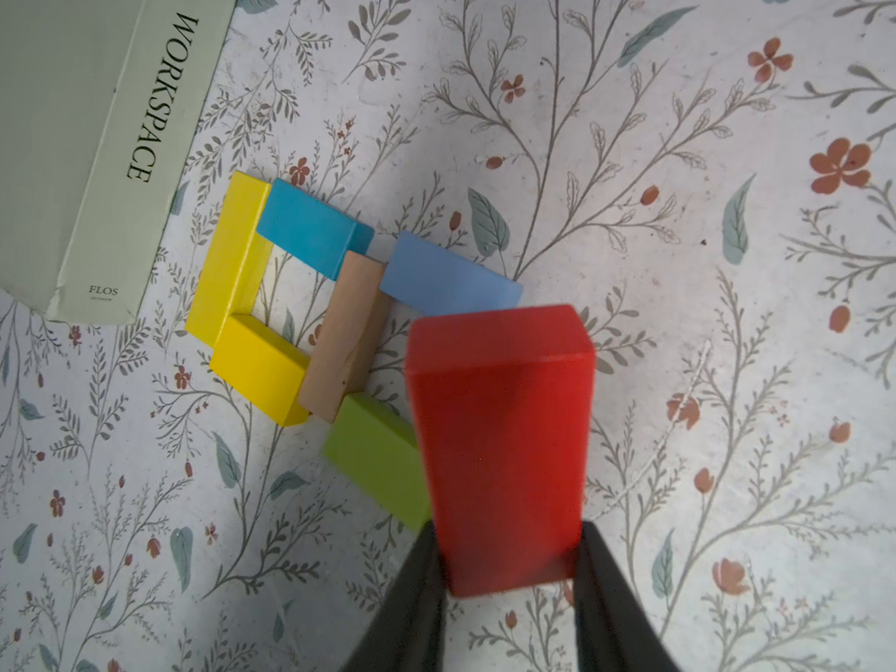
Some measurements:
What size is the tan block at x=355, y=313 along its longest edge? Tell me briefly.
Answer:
7.4 cm, roughly.
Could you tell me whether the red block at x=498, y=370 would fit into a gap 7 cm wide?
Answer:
Yes.
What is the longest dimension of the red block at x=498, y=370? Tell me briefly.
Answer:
5.9 cm, roughly.
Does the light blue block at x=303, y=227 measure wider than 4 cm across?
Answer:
No.
